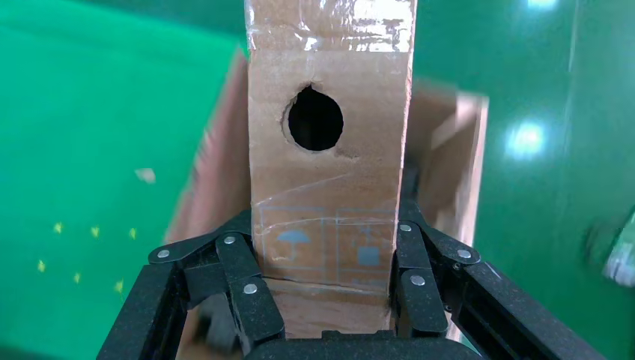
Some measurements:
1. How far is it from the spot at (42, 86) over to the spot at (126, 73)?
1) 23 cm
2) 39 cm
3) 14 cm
3
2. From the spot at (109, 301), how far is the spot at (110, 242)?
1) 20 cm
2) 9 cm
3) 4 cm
2
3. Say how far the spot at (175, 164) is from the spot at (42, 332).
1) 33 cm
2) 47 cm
1
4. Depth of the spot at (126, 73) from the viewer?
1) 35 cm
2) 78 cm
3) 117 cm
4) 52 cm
4
